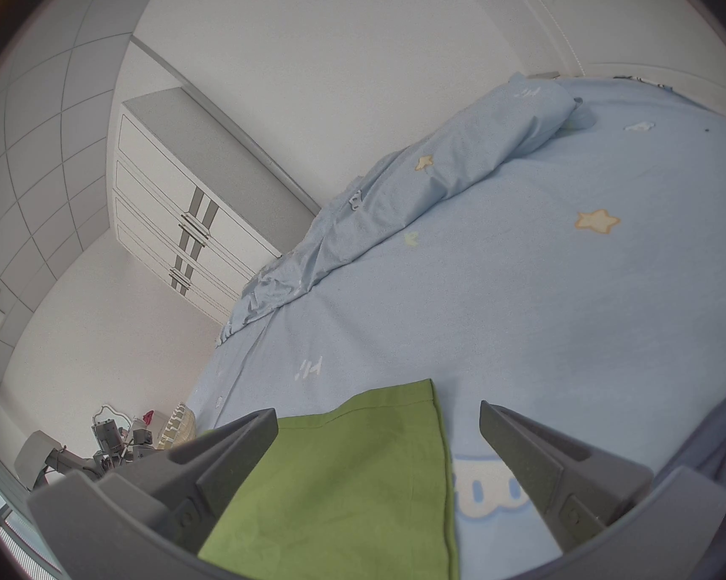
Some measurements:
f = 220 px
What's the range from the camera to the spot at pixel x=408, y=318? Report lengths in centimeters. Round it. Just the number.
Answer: 20
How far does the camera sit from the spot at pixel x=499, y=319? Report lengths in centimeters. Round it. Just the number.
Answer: 14
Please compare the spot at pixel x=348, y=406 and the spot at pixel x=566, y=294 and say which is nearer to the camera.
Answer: spot at pixel x=566, y=294
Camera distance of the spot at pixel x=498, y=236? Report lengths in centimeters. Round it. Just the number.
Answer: 19
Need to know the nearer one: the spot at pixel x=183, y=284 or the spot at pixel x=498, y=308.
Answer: spot at pixel x=498, y=308
